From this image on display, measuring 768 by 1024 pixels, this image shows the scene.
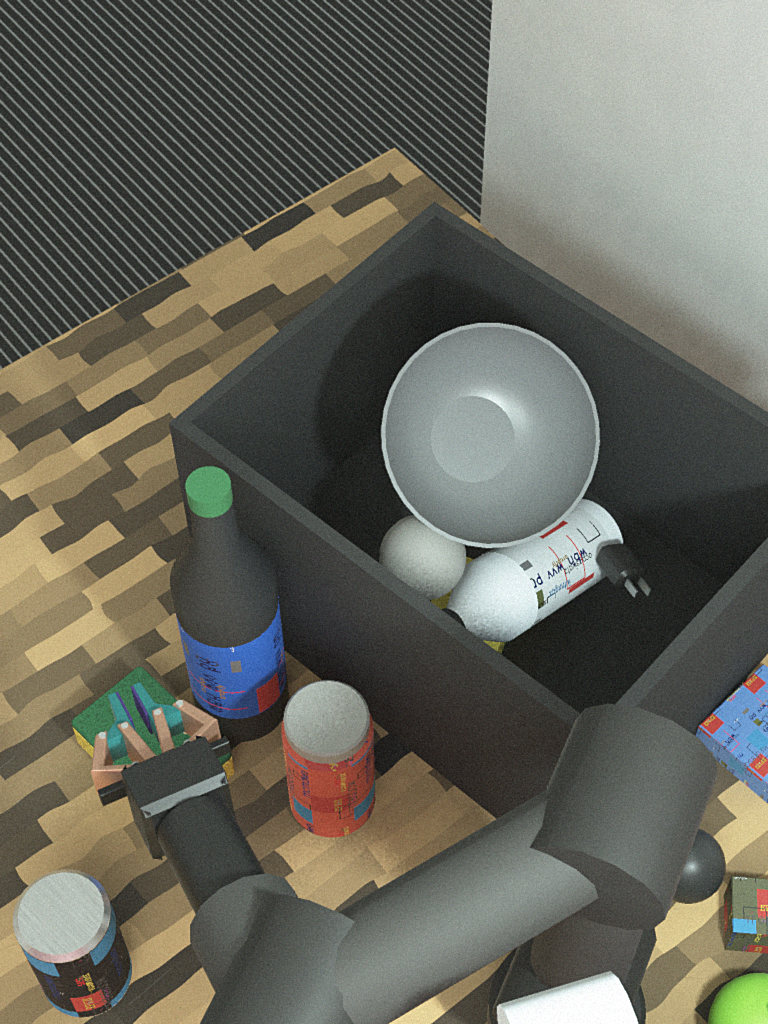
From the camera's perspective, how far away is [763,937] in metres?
1.249

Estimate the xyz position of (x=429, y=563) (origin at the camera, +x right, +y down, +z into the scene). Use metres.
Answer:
(0.034, 0.038, 1.294)

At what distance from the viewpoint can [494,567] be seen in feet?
4.328

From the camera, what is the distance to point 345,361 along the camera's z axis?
141.7 centimetres

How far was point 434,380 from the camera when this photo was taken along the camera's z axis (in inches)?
52.28

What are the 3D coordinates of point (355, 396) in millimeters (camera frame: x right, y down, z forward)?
(-24, -98, 1468)

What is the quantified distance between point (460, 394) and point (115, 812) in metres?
0.420

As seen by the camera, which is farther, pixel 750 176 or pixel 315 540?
pixel 750 176

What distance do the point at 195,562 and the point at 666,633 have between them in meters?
0.431

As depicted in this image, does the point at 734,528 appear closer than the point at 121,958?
No

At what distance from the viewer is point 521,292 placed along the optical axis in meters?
1.381

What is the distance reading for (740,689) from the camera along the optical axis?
1.366 meters

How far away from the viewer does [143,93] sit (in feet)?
9.016

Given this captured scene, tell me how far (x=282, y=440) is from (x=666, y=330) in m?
0.535

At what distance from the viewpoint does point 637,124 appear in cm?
162.4

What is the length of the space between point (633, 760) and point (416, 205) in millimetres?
896

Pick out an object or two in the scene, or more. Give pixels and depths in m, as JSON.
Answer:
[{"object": "bottle", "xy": [532, 575], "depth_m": 1.327}]

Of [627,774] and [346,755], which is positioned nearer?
[627,774]
